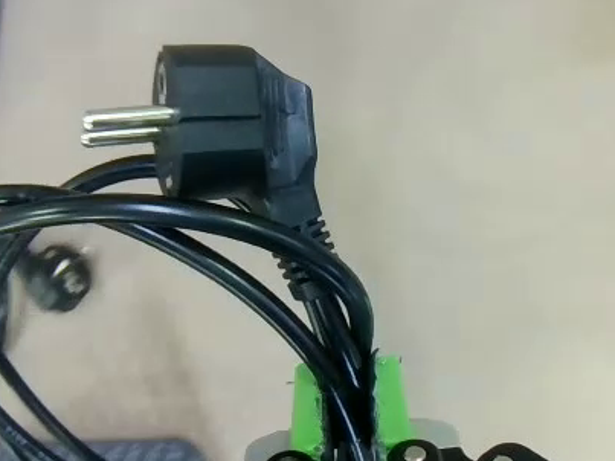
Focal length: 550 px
Between the plug at (x=232, y=116) and the spot at pixel (x=8, y=14), the more distant from the lens is the spot at pixel (x=8, y=14).
Between the spot at pixel (x=363, y=29) and the spot at pixel (x=559, y=371), the more distant from the lens is the spot at pixel (x=559, y=371).
Between the spot at pixel (x=203, y=101) and the spot at pixel (x=508, y=286), the more distant from the lens is the spot at pixel (x=508, y=286).
The distance from the camera to the spot at pixel (x=316, y=382) comes out to 5.4 inches.
Looking through the camera, the spot at pixel (x=247, y=173) is about 4.7 inches away.
